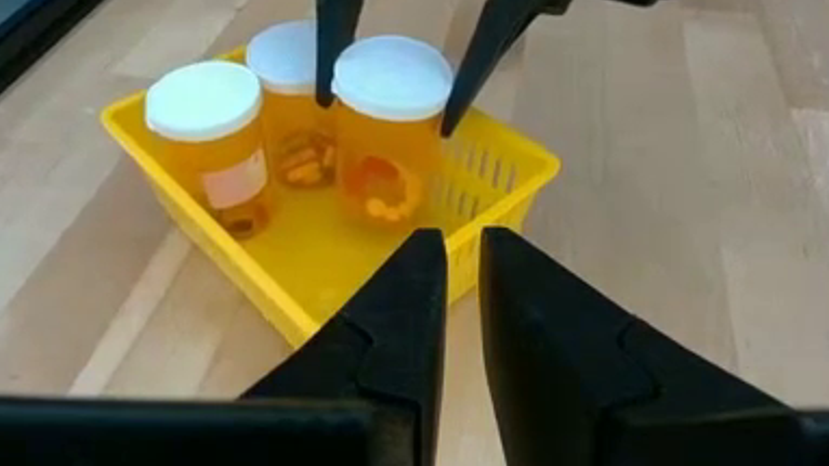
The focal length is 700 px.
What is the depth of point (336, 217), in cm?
31.4
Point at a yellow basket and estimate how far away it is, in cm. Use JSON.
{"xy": [308, 261], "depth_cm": 29.4}
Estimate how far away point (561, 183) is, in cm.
32.7
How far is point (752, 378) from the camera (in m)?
0.25
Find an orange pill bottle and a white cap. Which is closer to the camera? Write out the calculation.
Orange pill bottle: pixel (297, 122), depth ≈ 30.0 cm
White cap: pixel (395, 76), depth ≈ 26.3 cm
Comparison: 26.3 < 30.0
Closer: white cap
